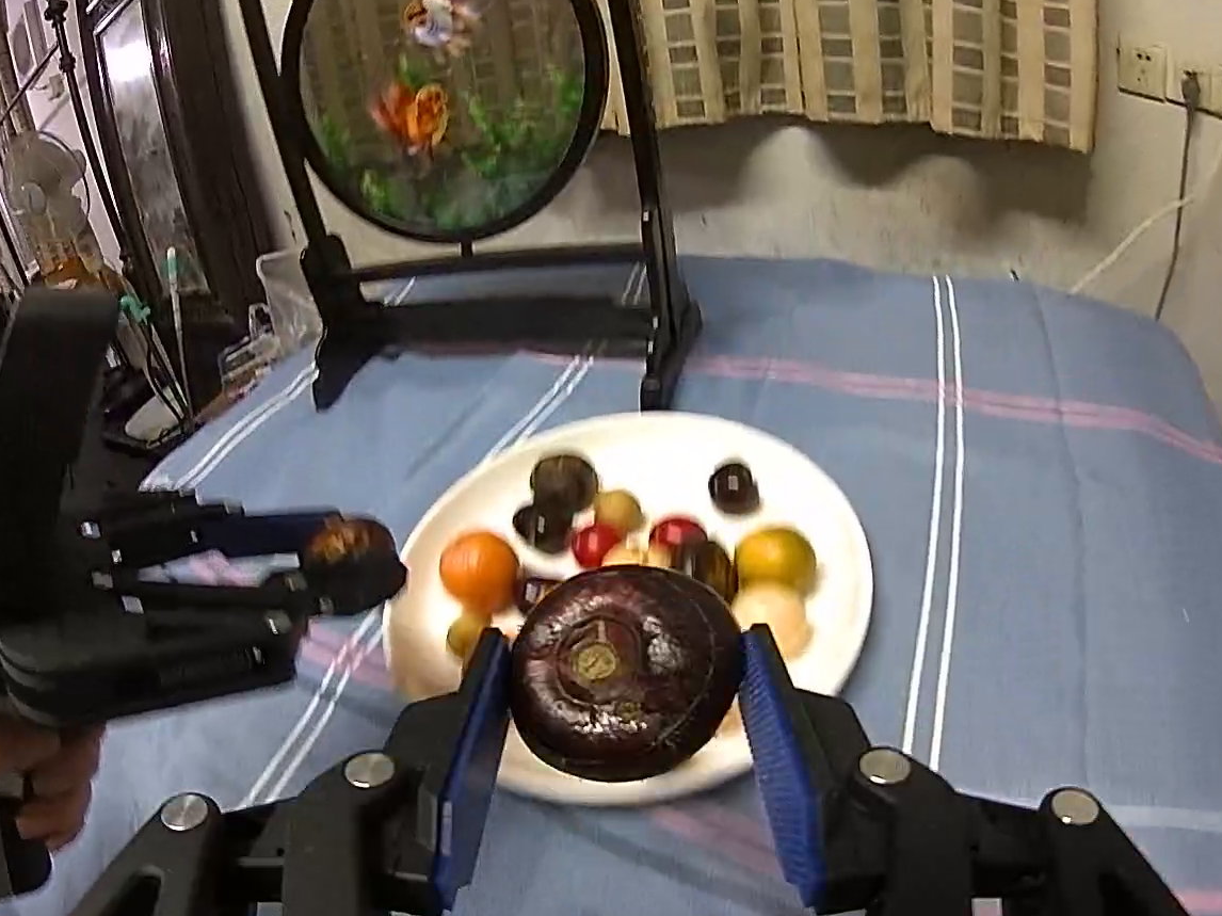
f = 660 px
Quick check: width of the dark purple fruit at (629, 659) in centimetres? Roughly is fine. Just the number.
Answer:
4
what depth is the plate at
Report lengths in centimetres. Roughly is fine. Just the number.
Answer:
42
